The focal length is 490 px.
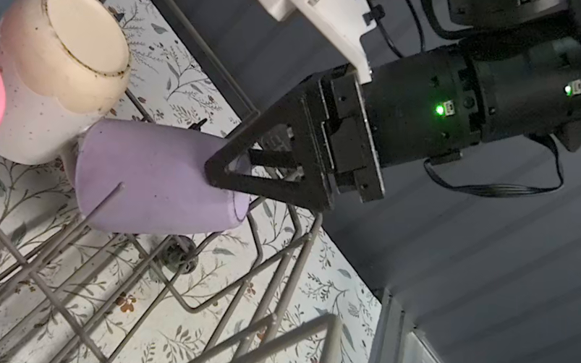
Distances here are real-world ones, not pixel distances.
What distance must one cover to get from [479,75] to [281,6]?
11.2cm

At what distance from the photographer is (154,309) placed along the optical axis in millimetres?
401

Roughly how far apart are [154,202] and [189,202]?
0.02 metres

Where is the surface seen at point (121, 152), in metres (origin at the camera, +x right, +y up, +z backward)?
(-0.112, 0.018, -0.307)

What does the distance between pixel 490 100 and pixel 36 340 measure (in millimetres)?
311

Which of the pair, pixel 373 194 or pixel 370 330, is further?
pixel 370 330

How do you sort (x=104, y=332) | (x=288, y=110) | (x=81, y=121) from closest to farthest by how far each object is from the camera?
(x=288, y=110), (x=81, y=121), (x=104, y=332)

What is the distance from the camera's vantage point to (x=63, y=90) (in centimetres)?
28.0

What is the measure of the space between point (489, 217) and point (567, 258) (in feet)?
0.34

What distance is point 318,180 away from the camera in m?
0.28

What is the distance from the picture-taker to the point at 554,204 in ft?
2.22

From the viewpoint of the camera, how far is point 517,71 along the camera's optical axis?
0.893 feet

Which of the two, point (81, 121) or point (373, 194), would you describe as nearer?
point (373, 194)

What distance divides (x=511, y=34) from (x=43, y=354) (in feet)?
1.10

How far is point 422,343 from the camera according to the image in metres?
0.77

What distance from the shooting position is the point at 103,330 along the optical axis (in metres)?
0.35

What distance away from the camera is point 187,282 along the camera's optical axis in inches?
17.65

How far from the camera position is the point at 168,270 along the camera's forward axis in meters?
0.43

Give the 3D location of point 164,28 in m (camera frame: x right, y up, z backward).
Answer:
(-0.185, 0.207, -0.680)

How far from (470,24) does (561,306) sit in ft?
1.86

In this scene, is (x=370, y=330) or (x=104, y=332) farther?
(x=370, y=330)

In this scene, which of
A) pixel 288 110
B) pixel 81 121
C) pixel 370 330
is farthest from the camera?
pixel 370 330

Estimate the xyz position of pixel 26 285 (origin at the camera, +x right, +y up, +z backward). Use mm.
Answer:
(-187, -69, -321)
